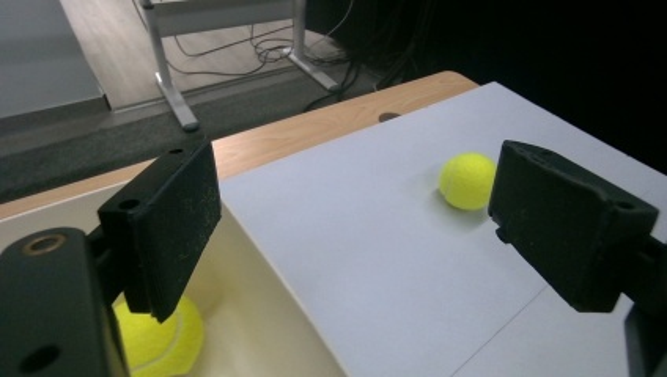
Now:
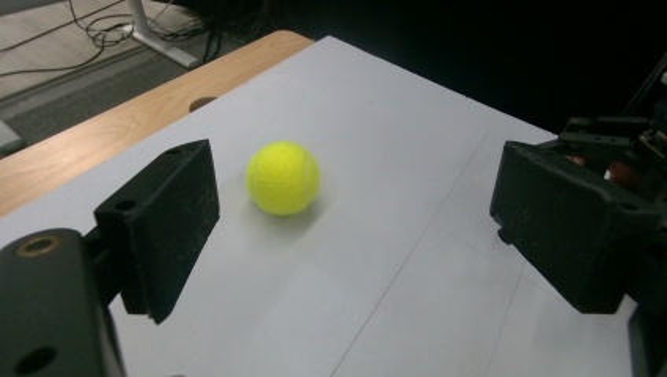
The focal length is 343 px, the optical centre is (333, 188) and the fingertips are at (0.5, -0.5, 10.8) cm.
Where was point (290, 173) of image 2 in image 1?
[484, 176]
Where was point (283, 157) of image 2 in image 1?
[480, 163]
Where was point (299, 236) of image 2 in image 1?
[474, 227]
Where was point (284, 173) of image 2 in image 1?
[480, 175]
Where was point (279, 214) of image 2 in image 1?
[461, 207]
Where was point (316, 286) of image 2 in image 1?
[487, 268]
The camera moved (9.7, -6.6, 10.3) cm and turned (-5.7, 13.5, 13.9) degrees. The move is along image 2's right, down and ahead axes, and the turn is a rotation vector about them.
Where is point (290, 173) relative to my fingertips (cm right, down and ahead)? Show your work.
In image 1: (484, 176)
Lens distortion: small
With the camera's turn undone = (484, 176) rotated by (5.7, -13.5, -13.9) degrees = (386, 119)
Shift in x = 386 - 290 = 96 px
Pixels from centre = 386 - 333 = 53 px
Depth = (focal length * move right - pixels from centre * move ahead) / shift = (343 * 9.7 - 53 * 10.3) / 96 = (3327.1 - 545.9) / 96 = 2781.2 / 96 = 29.0 cm
Right of the camera = (x - centre x) * depth / focal length = (290 - 333) * 29.0 / 343 = -3.6 cm
Down from the camera = (y - centre y) * depth / focal length = (173 - 188) * 29.0 / 343 = -1.3 cm
From the fingertips = (right, down, depth) - fingertips = (-3.6, -1.3, 29.0) - (0.5, -0.5, 10.8) = (-4.1, -0.8, 18.2) cm
Would closing now pinch that exact spot? no
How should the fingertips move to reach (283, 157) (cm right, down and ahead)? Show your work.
In image 1: (480, 163)
Lens distortion: small
With the camera's turn undone = (480, 163) rotated by (5.7, -13.5, -13.9) degrees = (380, 108)
Shift in x = 380 - 283 = 97 px
Pixels from centre = 380 - 333 = 47 px
Depth = (focal length * move right - pixels from centre * move ahead) / shift = (343 * 9.7 - 47 * 10.3) / 97 = (3327.1 - 484.1) / 97 = 2843 / 97 = 29.3 cm
Right of the camera = (x - centre x) * depth / focal length = (283 - 333) * 29.3 / 343 = -4.3 cm
Down from the camera = (y - centre y) * depth / focal length = (157 - 188) * 29.3 / 343 = -2.6 cm
From the fingertips = (right, down, depth) - fingertips = (-4.3, -2.6, 29.3) - (0.5, -0.5, 10.8) = (-4.8, -2.1, 18.5) cm
Would closing now pinch that exact spot? no
